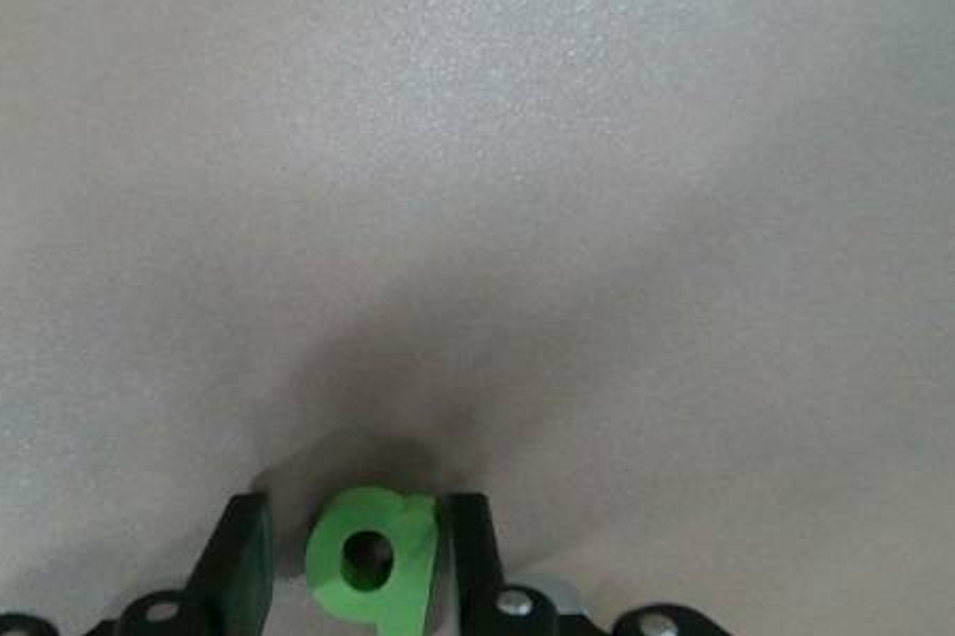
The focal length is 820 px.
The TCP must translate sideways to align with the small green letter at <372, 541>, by 0.3 centimeters right.
